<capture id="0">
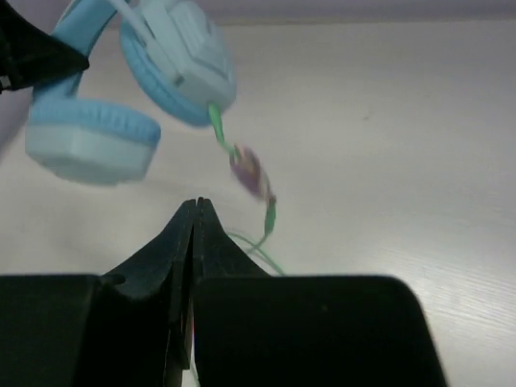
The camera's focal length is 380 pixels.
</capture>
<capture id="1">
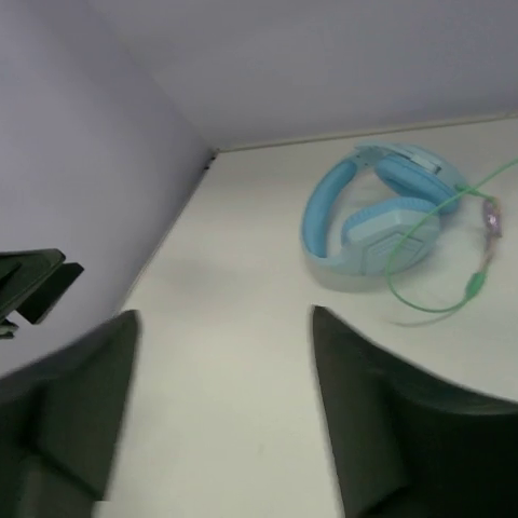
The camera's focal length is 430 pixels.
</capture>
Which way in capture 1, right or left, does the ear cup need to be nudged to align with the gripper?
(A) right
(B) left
(B)

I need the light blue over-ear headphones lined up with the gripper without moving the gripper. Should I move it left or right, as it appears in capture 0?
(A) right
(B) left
(A)

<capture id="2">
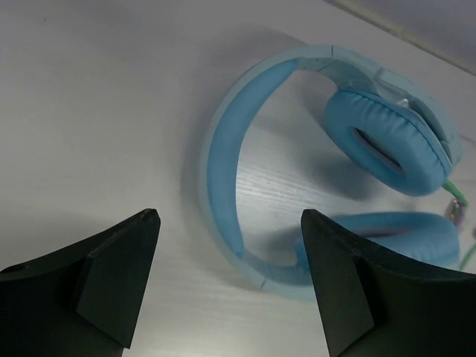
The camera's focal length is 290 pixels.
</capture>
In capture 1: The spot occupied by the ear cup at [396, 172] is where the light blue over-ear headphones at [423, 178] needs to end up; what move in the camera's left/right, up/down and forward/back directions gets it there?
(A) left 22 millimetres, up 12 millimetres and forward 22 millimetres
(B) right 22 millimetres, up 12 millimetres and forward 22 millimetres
(A)

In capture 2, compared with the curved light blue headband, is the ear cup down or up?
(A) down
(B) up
(A)

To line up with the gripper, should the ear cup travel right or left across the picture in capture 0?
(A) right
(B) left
(A)

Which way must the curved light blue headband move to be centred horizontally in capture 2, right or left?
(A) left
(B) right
(A)

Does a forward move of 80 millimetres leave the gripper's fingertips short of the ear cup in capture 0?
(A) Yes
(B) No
(A)

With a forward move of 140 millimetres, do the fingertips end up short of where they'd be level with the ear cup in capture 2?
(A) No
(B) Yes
(A)

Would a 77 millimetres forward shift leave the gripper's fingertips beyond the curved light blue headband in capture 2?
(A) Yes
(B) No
(B)

